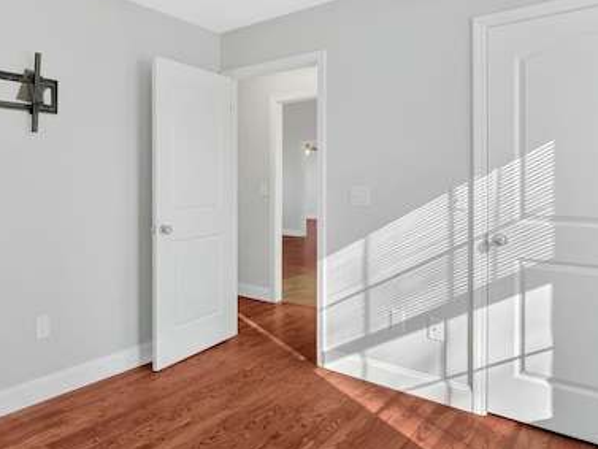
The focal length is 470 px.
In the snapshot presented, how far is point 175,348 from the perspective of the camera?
322 centimetres

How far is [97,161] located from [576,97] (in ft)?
8.62

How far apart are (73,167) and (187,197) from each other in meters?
0.81

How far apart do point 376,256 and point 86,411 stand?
74.6 inches

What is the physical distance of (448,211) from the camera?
9.06 feet

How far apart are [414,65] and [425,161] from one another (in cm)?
56

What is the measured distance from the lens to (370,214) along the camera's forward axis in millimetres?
3029

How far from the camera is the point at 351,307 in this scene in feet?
10.4

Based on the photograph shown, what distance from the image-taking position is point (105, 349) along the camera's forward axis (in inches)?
117

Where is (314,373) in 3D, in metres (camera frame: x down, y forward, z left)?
(0.96, 3.21, -0.08)

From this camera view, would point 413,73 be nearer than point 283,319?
Yes

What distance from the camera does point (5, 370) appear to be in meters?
2.44

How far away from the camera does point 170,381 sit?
2.97 m

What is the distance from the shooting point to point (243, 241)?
16.3 feet

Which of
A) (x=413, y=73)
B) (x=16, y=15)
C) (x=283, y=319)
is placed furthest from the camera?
(x=283, y=319)

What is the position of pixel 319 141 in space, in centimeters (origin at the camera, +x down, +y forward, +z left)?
(-56, 317, -12)

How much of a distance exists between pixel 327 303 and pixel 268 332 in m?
0.92

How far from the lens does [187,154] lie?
3.21 meters

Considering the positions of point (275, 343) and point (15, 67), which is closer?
point (15, 67)

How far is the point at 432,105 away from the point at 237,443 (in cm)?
207

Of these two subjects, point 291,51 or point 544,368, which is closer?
point 544,368

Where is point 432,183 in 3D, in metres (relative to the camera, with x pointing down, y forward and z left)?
(-0.24, 2.80, -0.74)

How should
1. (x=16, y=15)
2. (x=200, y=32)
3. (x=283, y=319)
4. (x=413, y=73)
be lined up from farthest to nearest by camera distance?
(x=283, y=319) > (x=200, y=32) > (x=413, y=73) > (x=16, y=15)
